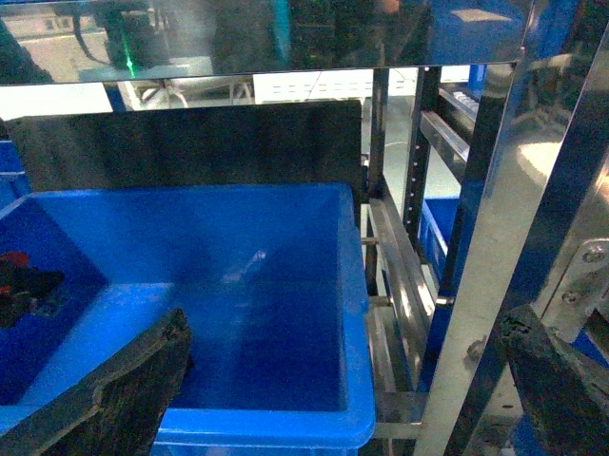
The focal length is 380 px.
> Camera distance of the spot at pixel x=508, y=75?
20 centimetres
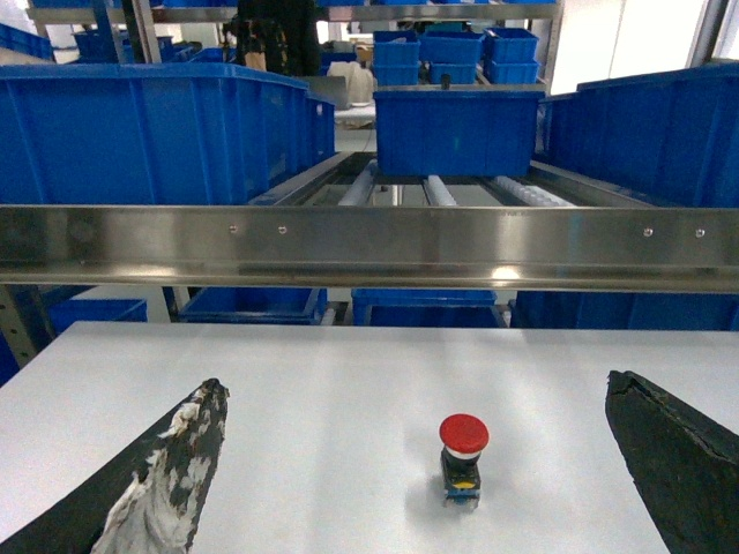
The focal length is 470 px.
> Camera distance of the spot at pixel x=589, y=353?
57 centimetres
